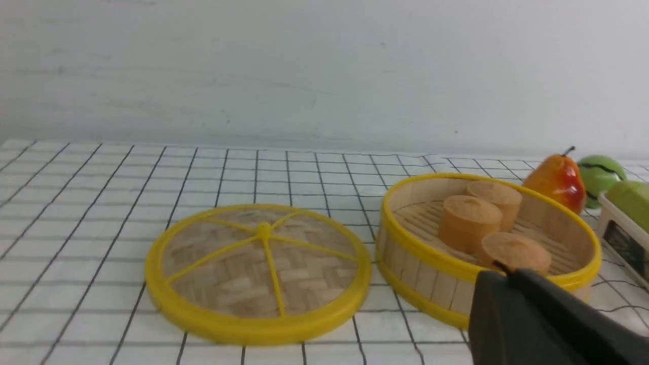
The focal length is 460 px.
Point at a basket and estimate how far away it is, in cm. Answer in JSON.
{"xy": [425, 273], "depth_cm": 42.7}
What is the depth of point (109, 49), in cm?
71.6
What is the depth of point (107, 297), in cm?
41.5
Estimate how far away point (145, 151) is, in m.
0.721
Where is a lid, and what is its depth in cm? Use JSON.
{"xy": [258, 272], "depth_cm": 41.9}
